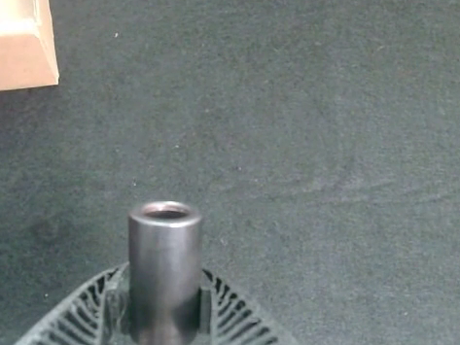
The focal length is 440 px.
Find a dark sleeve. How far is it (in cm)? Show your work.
Pixel: (164, 267)
Edges: (130, 276), (198, 276)
Span in pixels = 198 - 130 = 68 px
Actual span ≈ 1.8 cm
Depth = focal length × actual span / span in pixels = 440 × 1.8 / 68 = 11.6 cm
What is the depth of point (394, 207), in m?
0.214
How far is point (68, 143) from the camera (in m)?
0.217
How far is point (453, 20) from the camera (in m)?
0.250
